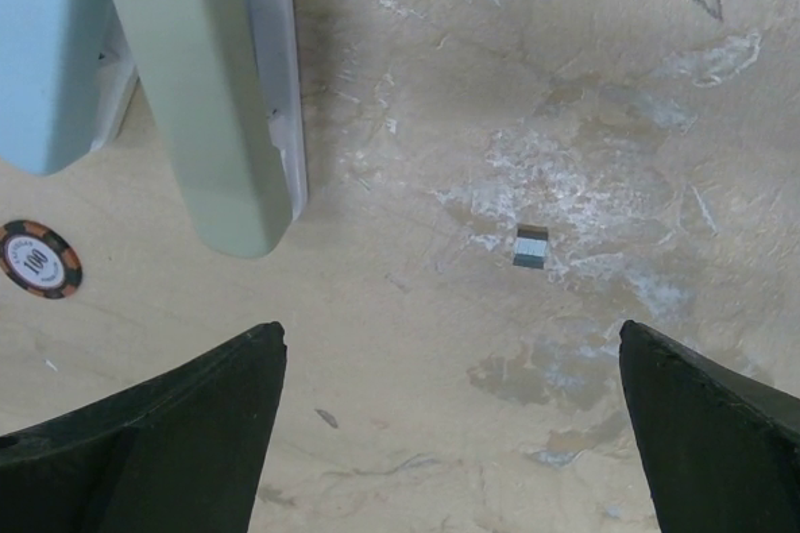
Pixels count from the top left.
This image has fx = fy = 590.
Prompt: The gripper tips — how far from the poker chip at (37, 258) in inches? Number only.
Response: 8.6

